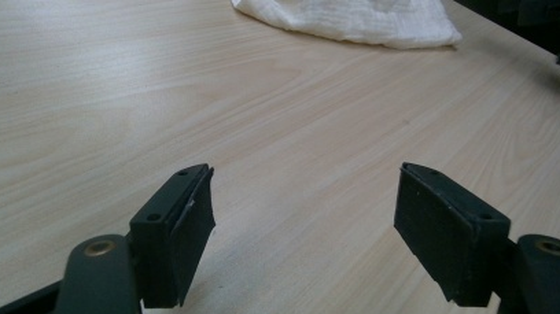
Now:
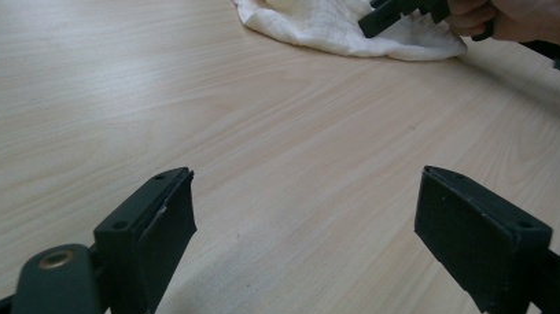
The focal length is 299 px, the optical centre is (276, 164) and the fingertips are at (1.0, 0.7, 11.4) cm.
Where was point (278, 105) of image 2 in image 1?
[266, 95]
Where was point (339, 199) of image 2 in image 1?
[325, 196]
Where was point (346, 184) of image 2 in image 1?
[333, 180]
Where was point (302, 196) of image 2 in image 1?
[286, 192]
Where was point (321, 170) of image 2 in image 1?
[308, 165]
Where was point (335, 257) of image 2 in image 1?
[318, 256]
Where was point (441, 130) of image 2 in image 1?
[436, 125]
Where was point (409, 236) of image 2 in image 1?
[396, 236]
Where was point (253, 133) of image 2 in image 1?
[237, 124]
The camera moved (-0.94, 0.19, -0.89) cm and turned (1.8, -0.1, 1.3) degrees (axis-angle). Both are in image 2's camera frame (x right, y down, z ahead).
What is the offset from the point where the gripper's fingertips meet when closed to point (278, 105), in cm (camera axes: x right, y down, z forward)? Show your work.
Same point in image 1: (266, 95)
Lens distortion: small
With the camera's turn undone = (266, 95) rotated by (-1.8, 0.1, -1.3) degrees = (265, 105)
Shift in x = 265 - 278 = -13 px
Pixels from centre = 265 - 276 = -11 px
Depth = (focal length × move right - pixels from centre × move ahead) / shift = (299 × (-0.94) - (-11) × (-0.89)) / (-13) = (-281.06 - 9.79) / (-13) = -290.85 / (-13) = 22.4 cm
Right of the camera = (x - centre x) × depth / focal length = (278 - 276) × 22.4 / 299 = 0.1 cm
Down from the camera = (y - centre y) × depth / focal length = (105 - 164) × 22.4 / 299 = -4.4 cm
Offset = (right, down, depth) - fingertips = (0.1, -4.4, 22.4) - (1.0, 0.7, 11.4) = (-0.9, -5.1, 11.0) cm
Would closing now pinch that exact spot? no
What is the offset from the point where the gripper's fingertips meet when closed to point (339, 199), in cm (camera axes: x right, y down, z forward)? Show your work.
Same point in image 1: (325, 196)
Lens distortion: small, but the parallax is too slight for a reliable depth
Depth by eye ≈ 18.1 cm
Right of the camera = (x - centre x) × depth / focal length = (339 - 276) × 18.1 / 299 = 3.8 cm
Down from the camera = (y - centre y) × depth / focal length = (199 - 164) × 18.1 / 299 = 2.1 cm
Offset = (right, down, depth) - fingertips = (3.8, 2.1, 18.1) - (1.0, 0.7, 11.4) = (2.8, 1.4, 6.7) cm
Would closing now pinch that exact spot? no
